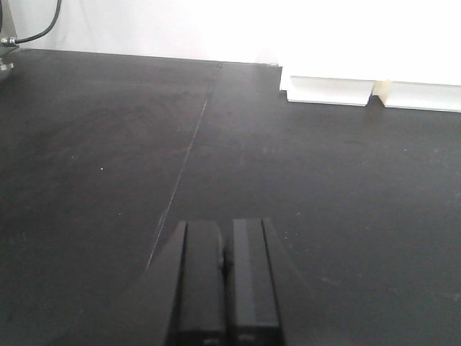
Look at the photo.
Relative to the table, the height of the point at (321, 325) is 178mm.
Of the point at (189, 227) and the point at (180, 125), the point at (189, 227) is higher.
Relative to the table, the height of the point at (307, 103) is 0mm.
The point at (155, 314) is 176mm above the table.
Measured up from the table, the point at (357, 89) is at 31mm.
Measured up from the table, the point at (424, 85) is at 45mm.
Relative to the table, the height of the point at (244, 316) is 174mm.
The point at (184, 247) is 168mm above the table.
